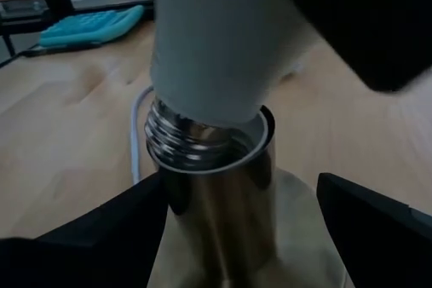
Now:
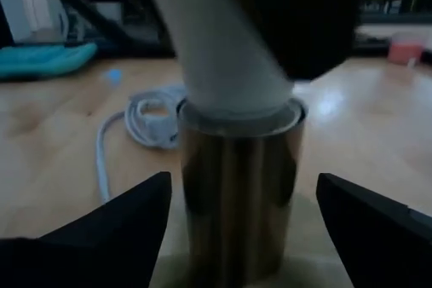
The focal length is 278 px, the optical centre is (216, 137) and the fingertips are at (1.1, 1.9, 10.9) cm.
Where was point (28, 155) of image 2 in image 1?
[78, 122]
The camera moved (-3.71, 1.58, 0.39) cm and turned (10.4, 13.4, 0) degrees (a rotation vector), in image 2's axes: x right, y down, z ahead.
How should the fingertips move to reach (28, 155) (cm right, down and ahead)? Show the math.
In image 1: (78, 122)
Lens distortion: small
Corrected for the turn = (78, 122) rotated by (-10.4, -13.4, 0) degrees = (-17, 175)
Parallax in x = -17 - 28 = -45 px
Pixels from centre = -17 - 216 = -233 px
Depth = (focal length * move right - pixels from centre * move ahead) / parallax = (278 * (-3.71) - (-233) * 0.39) / (-45) = (-1031.38 - (-90.87)) / (-45) = -940.51 / (-45) = 20.9 cm
Right of the camera ≈ -14.3 cm
Down from the camera ≈ 1.4 cm
Offset = (right, down, depth) - fingertips = (-14.3, 1.4, 20.9) - (1.1, 1.9, 10.9) = (-15.4, -0.5, 10.0) cm
Would the fingertips close on that exact spot? no
